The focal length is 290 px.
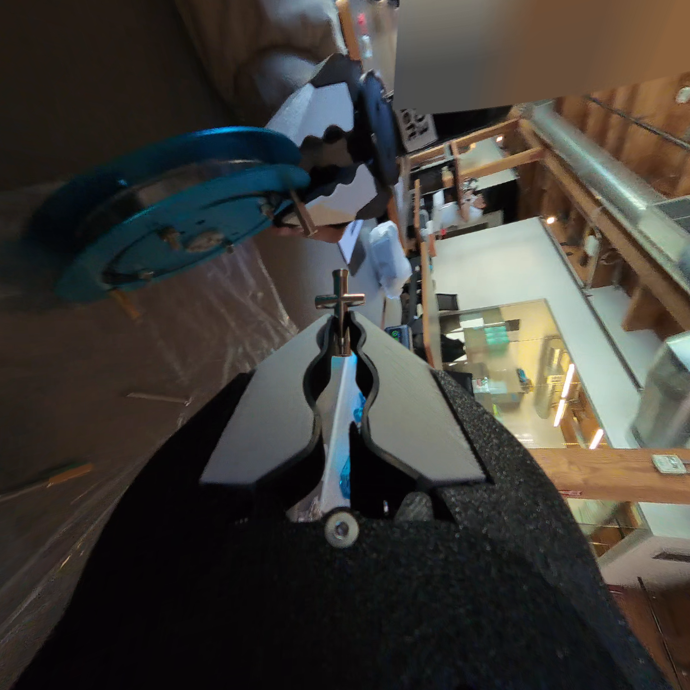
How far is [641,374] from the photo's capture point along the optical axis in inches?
145.75

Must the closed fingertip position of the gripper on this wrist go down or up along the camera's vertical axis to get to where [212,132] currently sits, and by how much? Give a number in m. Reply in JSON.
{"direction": "up", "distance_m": 0.052}

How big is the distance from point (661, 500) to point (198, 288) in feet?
10.06

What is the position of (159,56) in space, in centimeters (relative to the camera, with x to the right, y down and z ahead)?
(-13.2, -20.4, 20.6)

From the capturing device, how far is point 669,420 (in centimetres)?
256.2

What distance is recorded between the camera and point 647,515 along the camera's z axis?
2.90m

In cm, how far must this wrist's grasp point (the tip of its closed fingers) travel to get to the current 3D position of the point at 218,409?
8.6

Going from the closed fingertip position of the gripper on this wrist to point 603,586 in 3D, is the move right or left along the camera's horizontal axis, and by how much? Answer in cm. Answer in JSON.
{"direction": "right", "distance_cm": 4.4}

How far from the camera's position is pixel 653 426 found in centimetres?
280.4

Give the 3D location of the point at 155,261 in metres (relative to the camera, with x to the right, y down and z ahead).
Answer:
(-0.092, -0.040, 0.140)

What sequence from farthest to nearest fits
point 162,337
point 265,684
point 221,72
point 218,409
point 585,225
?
point 585,225 → point 221,72 → point 162,337 → point 218,409 → point 265,684

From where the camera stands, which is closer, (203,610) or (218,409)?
(203,610)

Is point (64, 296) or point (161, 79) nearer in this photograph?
point (64, 296)

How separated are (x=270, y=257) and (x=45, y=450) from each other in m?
0.23

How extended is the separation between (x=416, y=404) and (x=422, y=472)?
0.02 m

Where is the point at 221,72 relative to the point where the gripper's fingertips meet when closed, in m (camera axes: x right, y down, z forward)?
(-0.103, -0.214, 0.091)

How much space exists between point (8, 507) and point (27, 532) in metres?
0.01

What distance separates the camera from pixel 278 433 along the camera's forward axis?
0.243 feet

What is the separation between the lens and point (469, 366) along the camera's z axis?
4.92 m

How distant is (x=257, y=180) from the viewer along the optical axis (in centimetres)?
11.2

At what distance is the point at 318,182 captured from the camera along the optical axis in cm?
21.3

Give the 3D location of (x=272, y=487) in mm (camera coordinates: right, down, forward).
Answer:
(-16, 32, 64)

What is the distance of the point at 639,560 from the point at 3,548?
5315mm

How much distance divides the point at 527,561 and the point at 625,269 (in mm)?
6224

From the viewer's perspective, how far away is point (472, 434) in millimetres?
74

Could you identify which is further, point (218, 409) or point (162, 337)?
point (162, 337)

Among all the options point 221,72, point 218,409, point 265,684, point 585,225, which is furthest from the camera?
point 585,225
